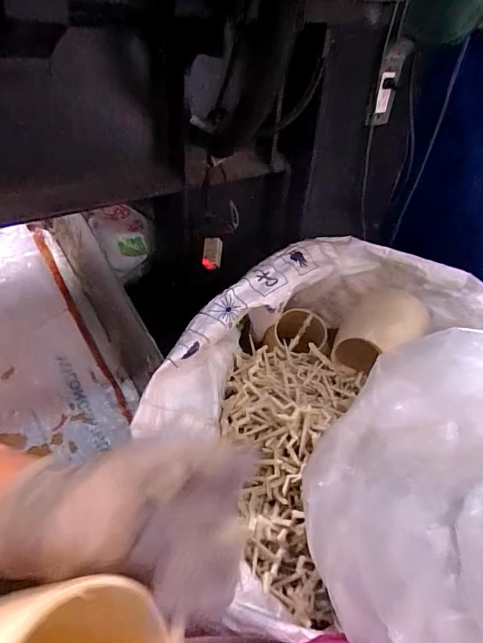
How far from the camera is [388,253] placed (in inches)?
30.92

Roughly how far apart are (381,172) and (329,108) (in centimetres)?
21.0

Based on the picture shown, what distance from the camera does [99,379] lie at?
808mm

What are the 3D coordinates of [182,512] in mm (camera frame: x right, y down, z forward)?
(-28, 90, 199)

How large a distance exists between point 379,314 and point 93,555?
0.656 metres

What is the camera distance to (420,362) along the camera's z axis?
0.477m

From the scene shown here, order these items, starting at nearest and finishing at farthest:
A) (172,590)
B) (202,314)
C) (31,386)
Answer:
(172,590) → (202,314) → (31,386)

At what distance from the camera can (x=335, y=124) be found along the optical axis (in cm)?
77.9

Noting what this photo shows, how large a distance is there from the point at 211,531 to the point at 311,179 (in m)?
0.793

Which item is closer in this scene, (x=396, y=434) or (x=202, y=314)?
(x=396, y=434)

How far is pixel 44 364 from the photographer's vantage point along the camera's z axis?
2.627 ft

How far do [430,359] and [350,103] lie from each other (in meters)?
0.510

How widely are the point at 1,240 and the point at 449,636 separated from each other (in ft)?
3.175

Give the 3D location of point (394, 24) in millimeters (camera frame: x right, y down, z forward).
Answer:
(229, -446, 636)

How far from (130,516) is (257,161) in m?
0.699

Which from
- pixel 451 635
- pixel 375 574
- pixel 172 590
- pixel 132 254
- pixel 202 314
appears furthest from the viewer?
pixel 132 254

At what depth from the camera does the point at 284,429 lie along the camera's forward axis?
1.870 feet

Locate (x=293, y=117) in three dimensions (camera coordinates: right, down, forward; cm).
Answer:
(8.6, -33.5, 69.5)

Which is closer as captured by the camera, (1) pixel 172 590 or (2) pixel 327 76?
(1) pixel 172 590

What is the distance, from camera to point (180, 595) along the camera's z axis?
194 millimetres

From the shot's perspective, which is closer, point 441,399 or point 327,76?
point 441,399

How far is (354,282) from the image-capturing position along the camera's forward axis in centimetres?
84.8

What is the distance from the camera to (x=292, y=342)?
2.564 feet
